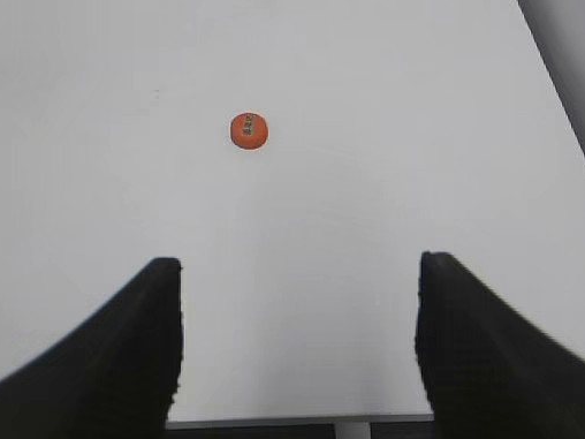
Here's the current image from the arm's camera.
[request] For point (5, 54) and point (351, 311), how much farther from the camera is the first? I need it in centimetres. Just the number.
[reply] 10.5
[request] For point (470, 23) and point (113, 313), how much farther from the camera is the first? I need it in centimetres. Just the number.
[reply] 43.1
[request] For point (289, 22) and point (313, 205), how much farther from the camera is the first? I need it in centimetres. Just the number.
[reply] 10.3
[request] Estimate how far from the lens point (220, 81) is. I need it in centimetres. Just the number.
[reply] 47.1
